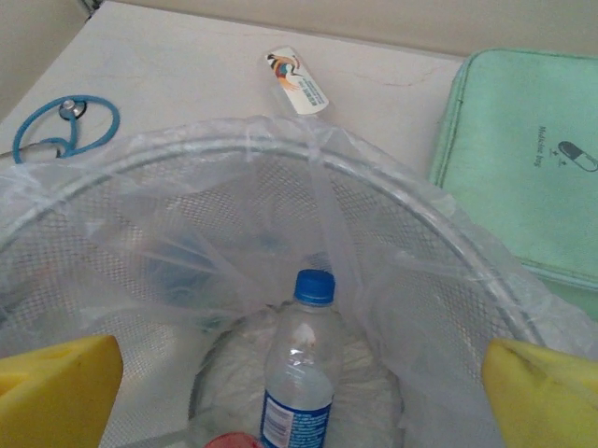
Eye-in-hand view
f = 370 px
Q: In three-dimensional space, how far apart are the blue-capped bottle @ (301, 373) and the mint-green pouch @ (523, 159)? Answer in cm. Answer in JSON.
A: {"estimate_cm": 28.7}
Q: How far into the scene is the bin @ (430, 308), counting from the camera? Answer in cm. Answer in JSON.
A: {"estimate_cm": 17.6}
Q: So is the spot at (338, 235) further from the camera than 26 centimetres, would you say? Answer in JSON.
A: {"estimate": false}
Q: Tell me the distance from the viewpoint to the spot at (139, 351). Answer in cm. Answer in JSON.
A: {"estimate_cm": 29.7}
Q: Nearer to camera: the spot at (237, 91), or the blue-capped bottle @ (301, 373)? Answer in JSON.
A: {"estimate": "blue-capped bottle @ (301, 373)"}
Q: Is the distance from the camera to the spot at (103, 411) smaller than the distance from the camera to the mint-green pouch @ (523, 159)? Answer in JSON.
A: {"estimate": true}
